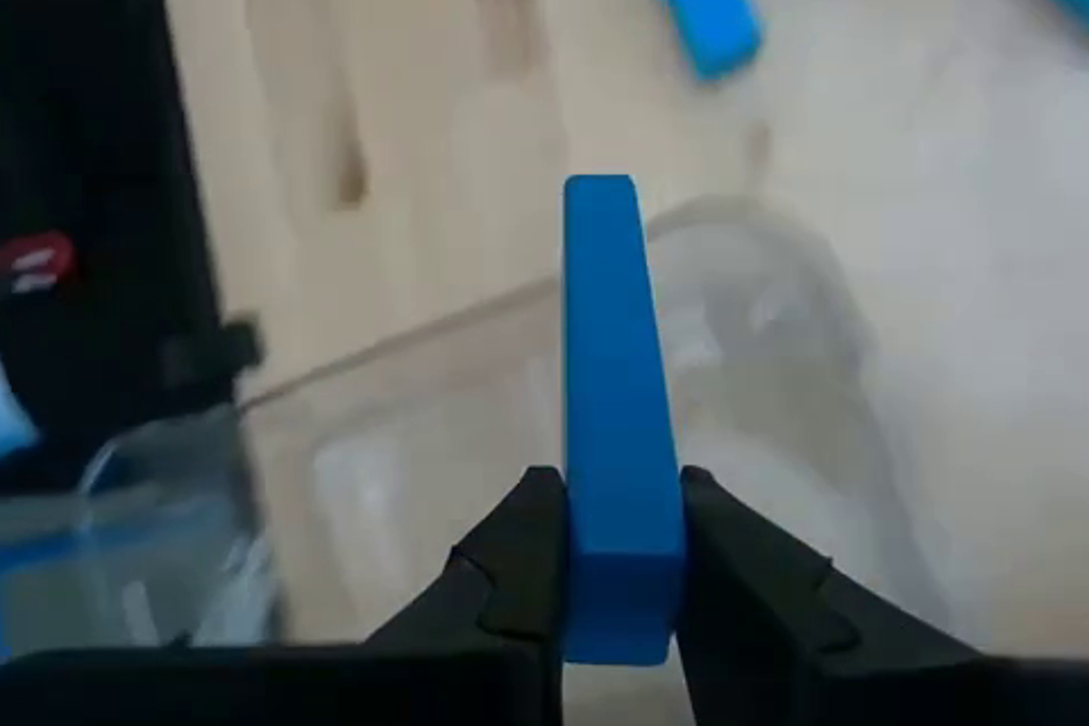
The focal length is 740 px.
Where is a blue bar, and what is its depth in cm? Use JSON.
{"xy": [625, 491], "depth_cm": 9.4}
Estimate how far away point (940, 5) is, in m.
0.254
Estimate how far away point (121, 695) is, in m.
0.035
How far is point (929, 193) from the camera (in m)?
0.258
